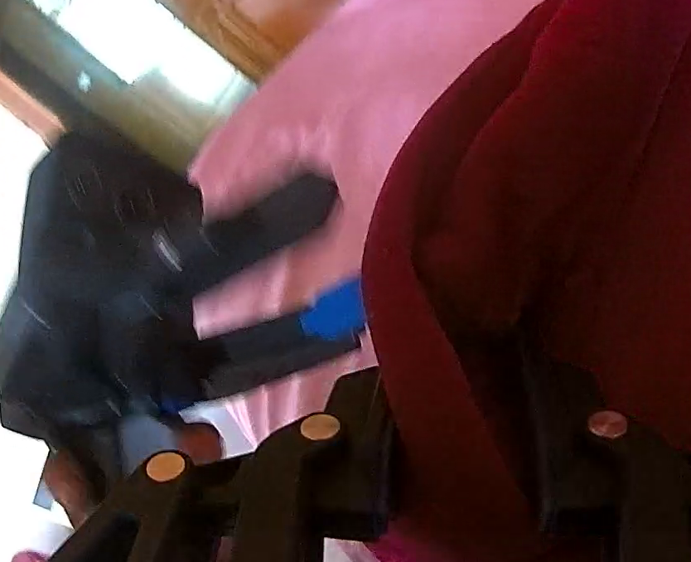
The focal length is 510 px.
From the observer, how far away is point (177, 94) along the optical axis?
3.072 meters

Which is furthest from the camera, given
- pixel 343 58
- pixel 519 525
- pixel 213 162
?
pixel 213 162

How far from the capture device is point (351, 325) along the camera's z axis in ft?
0.586

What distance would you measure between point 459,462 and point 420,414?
11 millimetres

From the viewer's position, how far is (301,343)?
0.615 feet

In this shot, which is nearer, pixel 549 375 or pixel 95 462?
pixel 549 375

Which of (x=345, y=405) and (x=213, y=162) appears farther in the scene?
(x=213, y=162)

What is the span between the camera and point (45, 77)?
2.829m

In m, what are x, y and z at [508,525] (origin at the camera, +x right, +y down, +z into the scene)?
(0.026, 0.044, 0.079)

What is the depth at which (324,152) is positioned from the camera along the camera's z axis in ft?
1.720

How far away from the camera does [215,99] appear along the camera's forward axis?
3.110 meters

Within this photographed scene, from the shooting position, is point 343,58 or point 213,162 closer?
point 343,58

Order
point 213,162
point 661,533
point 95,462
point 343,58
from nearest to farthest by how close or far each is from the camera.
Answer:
point 661,533, point 95,462, point 343,58, point 213,162

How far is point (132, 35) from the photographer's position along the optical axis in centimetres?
281.5

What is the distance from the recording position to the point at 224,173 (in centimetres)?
70.2

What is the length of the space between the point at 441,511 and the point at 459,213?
6.4 centimetres

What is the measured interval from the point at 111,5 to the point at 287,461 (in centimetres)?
348.3

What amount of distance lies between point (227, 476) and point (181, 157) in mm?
3470

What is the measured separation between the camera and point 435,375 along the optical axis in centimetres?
9.2

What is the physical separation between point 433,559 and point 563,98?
0.351 ft

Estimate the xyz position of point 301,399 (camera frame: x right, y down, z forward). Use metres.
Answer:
(-0.030, 0.074, 0.317)

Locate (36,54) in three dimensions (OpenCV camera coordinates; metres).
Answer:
(-2.206, -1.382, 2.767)

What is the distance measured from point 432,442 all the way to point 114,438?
13.3 centimetres
